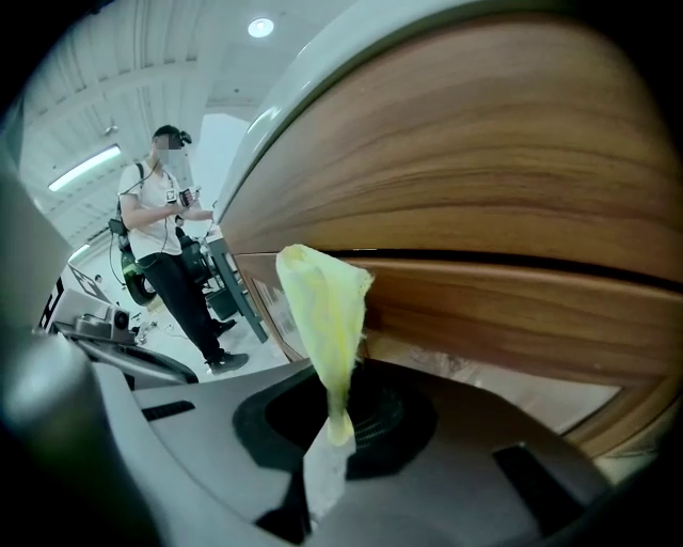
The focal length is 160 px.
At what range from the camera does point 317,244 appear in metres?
0.107

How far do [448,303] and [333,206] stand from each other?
0.063 meters

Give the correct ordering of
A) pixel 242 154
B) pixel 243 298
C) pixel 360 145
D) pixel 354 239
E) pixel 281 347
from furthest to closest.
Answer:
1. pixel 243 298
2. pixel 281 347
3. pixel 242 154
4. pixel 354 239
5. pixel 360 145

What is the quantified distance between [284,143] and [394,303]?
0.327 ft

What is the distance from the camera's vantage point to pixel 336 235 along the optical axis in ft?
0.250

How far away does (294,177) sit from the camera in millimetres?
76

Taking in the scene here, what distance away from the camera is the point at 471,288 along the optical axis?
0.046m

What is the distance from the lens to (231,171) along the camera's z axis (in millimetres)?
124

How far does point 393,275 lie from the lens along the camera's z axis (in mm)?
67

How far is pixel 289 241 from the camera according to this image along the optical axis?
0.113 meters

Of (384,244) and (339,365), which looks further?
(339,365)

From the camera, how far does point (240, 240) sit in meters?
0.213

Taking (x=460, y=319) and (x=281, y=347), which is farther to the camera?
(x=281, y=347)

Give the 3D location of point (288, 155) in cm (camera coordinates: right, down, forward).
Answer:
(-2.7, -6.2, 7.0)

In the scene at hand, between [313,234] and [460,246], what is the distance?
81 millimetres

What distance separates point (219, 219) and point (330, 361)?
307mm

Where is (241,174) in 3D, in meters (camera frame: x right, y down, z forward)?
(-0.082, -0.084, 0.110)

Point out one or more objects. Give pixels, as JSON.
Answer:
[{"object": "bystander", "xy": [172, 247]}, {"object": "cloth", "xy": [319, 311]}]
